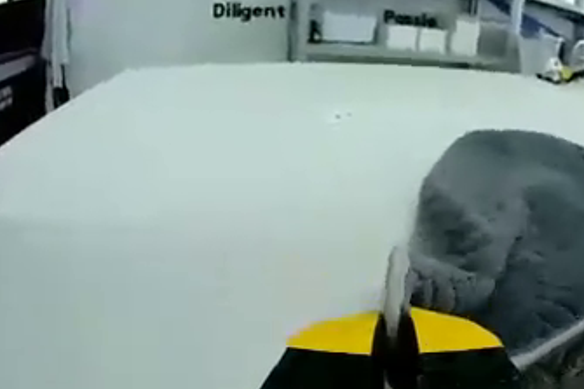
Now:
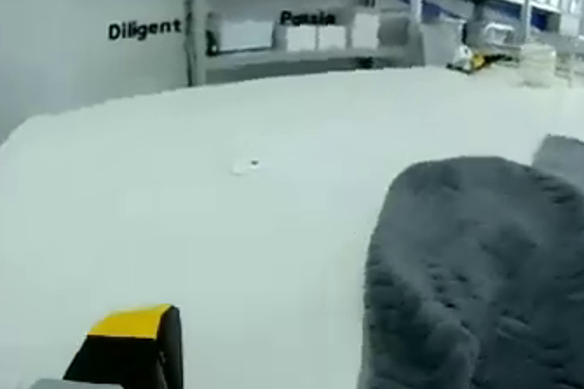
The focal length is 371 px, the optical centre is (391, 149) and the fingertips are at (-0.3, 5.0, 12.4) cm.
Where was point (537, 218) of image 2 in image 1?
[576, 183]
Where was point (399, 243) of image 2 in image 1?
[451, 178]
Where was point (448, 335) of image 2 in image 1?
[484, 236]
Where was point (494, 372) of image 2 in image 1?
[510, 285]
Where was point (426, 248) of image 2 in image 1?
[473, 184]
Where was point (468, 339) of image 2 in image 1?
[499, 244]
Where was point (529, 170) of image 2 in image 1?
[578, 147]
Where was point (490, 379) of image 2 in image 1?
[507, 288]
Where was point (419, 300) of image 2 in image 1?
[462, 212]
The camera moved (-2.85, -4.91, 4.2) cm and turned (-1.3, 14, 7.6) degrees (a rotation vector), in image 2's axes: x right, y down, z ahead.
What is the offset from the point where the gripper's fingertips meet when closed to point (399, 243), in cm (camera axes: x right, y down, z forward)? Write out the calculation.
In image 1: (451, 178)
Lens distortion: small
With the camera's turn undone = (451, 178) rotated by (1.3, -14, -7.6) degrees = (363, 167)
Shift in y = 167 − 243 = -76 px
Pixels from centre = 167 − 149 = 18 px
Depth = (focal length × move down − pixels from centre × move ahead) / shift = (371 × (-4.91) − 18 × 4.2) / (-76) = (-1821.61 − 75.6) / (-76) = -1897.21 / (-76) = 25.0 cm
Right of the camera ≈ 0.6 cm
Down from the camera ≈ 6.5 cm
From the fingertips = (right, down, depth) − fingertips = (0.6, 6.5, 25.0) − (-0.3, 5.0, 12.4) = (0.9, 1.5, 12.6) cm
Between the fingers? no
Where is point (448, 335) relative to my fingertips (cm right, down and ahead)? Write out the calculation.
In image 1: (484, 236)
Lens distortion: too large to triangulate
Depth by eye ≈ 16.5 cm
Right of the camera ≈ 2.9 cm
Down from the camera ≈ 9.2 cm
From the fingertips = (right, down, depth) − fingertips = (2.9, 9.2, 16.5) − (-0.3, 5.0, 12.4) = (3.2, 4.2, 4.1) cm
Between the fingers? no
